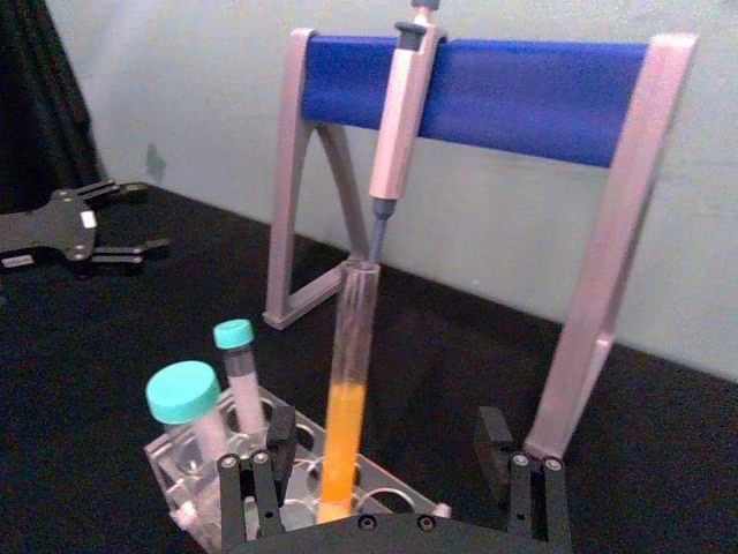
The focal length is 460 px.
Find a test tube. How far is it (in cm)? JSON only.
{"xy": [360, 276], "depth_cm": 21.5}
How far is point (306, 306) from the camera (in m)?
0.49
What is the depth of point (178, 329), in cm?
47.2
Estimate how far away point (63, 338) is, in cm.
46.3
